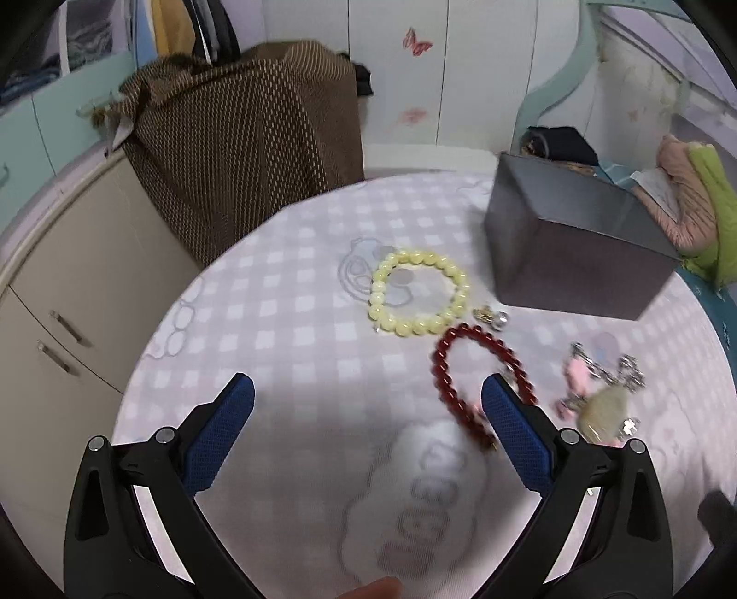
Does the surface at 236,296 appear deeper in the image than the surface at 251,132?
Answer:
Nope
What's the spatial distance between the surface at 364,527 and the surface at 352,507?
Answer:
12 mm
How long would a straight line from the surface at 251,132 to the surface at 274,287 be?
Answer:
433 mm
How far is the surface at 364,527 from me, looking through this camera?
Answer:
92 mm
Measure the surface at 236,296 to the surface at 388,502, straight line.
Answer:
157 mm
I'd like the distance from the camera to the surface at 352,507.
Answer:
99 mm
